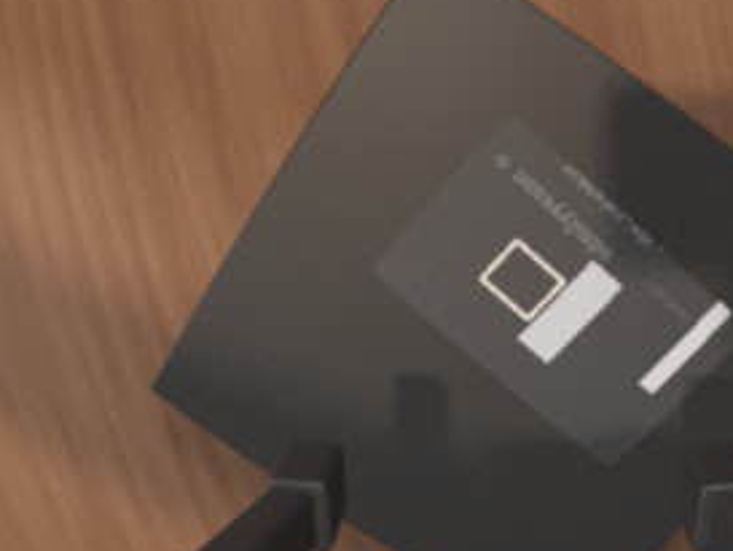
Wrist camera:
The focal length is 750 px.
[request] Estimate depth: the card near (559, 294). Measure in centimeters. Return JSON.
[reply] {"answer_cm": 18.6}
[request] Between the spot at pixel (259, 17) and the box near (420, 393), what's the distance? Measure in centimeters. Return JSON.
[reply] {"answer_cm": 11.6}
[request] How far off is the box near (420, 393) from whoever took this picture? Measure in centimeters. Return JSON.
[reply] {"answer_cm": 20.1}
[request] What is the depth value of the spot at pixel (731, 141)? Measure in centimeters. Return JSON.
[reply] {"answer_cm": 19.3}
[request] What is the distance between the card near (559, 294) and the spot at pixel (234, 485), measured point to point? Measure in centimeters. Return JSON.
[reply] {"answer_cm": 13.4}
